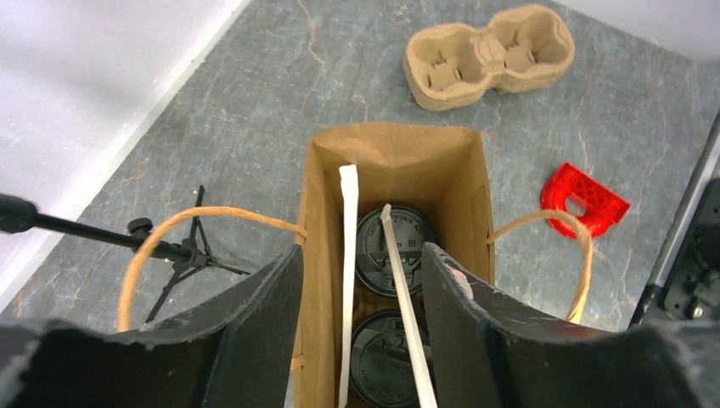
The estimated depth of the point at (483, 212) from the camera is 226 mm.
The point at (547, 380) lies at a distance from the point at (210, 139) of about 562 mm.
Measured from the camera, the point at (237, 321) is 74 mm away.
A string stretched from the point at (237, 321) to the point at (650, 31) would measure 721 mm.
The nearer to the camera, of the point at (210, 139) and the point at (547, 380), is the point at (547, 380).
From the viewpoint of this photo, the point at (650, 31) is 552 mm away.
A straight line from the point at (609, 358) to the point at (483, 212) would be 196 mm long.
The point at (609, 358) sits 37 mm from the camera.
